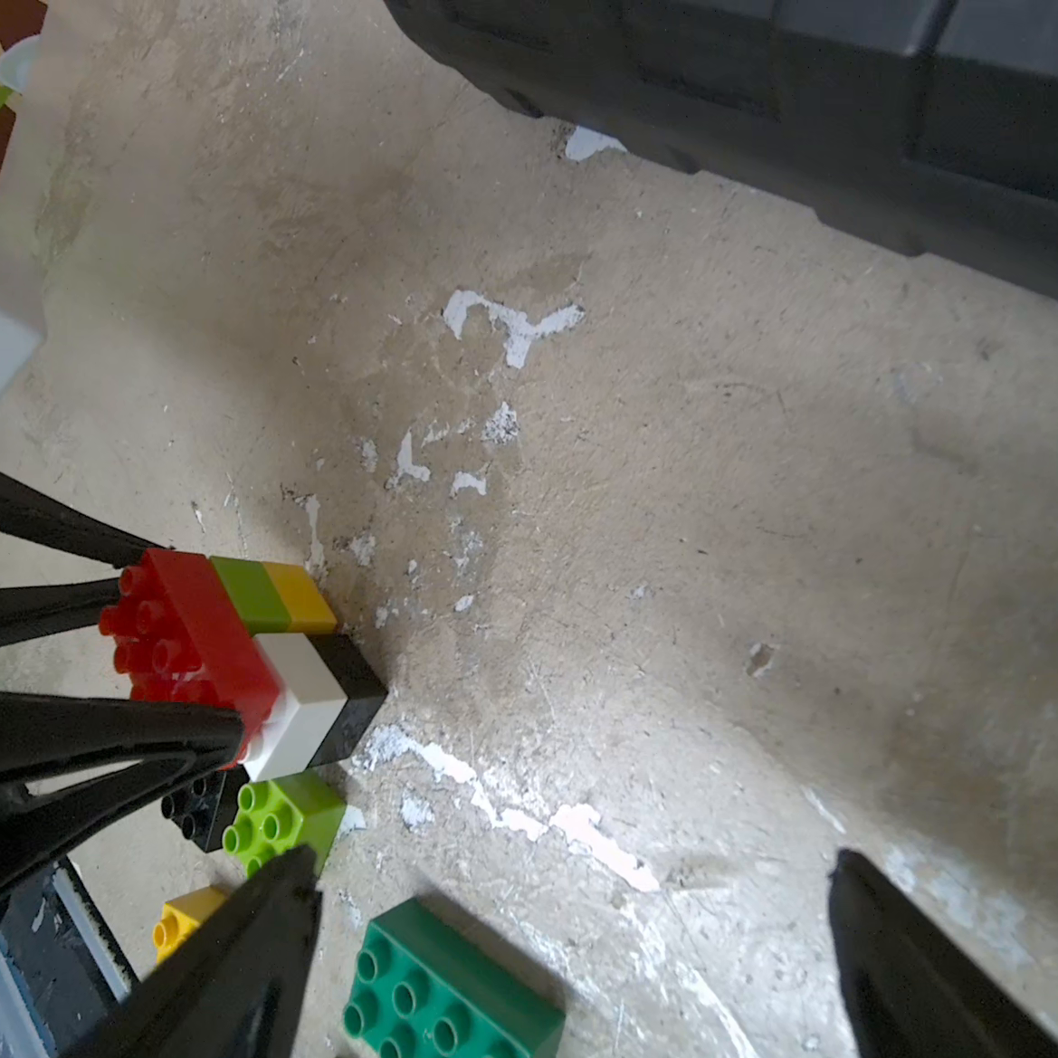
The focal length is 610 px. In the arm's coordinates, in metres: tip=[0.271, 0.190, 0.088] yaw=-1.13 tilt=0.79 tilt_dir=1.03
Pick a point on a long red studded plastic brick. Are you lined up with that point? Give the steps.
Long red studded plastic brick: pixel (186, 650)
Where the gripper would land, going straight down: (708, 792)
Offset right in the picture ≈ -0.139 m
Offset up in the picture ≈ 0.034 m
Picture right, in the arm's axes = (cos(yaw), sin(yaw)) = (cos(-1.13), sin(-1.13)) = (0.427, -0.904)
Picture up, in the arm's axes = (-sin(yaw), cos(yaw)) = (0.904, 0.427)
Move = offset right · picture right + offset up · picture up = -0.139 · (0.427, -0.904) + 0.034 · (0.904, 0.427) = (-0.029, 0.140) m
New position = tip + move = (0.271, 0.190) + (-0.029, 0.140) = (0.242, 0.330) m
Length of the move = √((-0.029)² + 0.140²) = 0.143 m
Lined up (within 0.02 m)? 0.143 ≥ 0.02, so no
